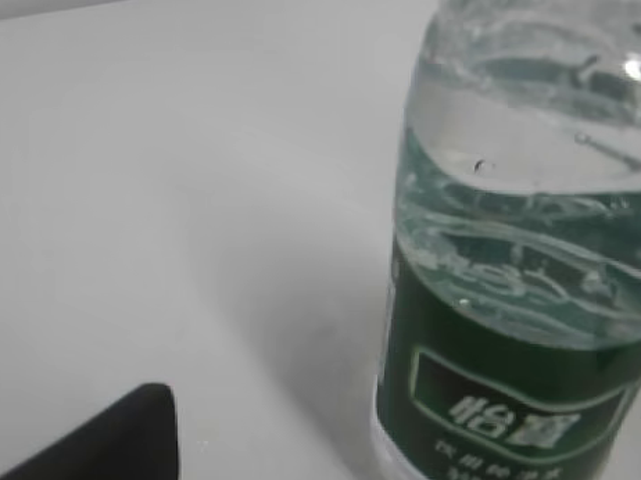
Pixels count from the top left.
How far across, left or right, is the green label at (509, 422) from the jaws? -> right by 1.3 cm
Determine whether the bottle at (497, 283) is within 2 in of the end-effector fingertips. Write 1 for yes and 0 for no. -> 1
